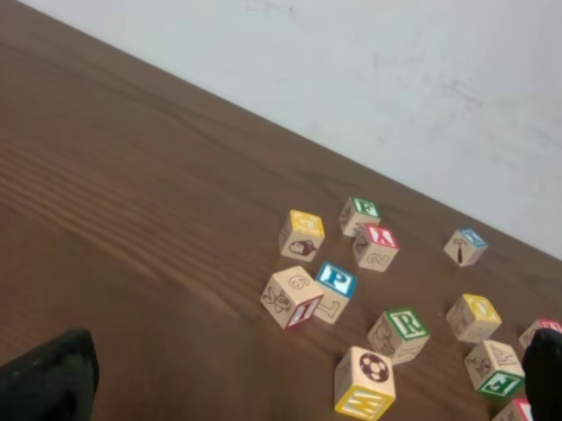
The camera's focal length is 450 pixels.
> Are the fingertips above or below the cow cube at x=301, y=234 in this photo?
below
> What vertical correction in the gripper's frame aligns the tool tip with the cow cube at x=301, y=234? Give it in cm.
12.9cm down
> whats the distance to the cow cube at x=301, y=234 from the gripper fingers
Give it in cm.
~29.3cm
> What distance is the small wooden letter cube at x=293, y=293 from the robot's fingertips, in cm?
~22.8cm
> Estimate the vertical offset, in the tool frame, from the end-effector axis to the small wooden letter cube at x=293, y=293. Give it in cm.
13.1cm down
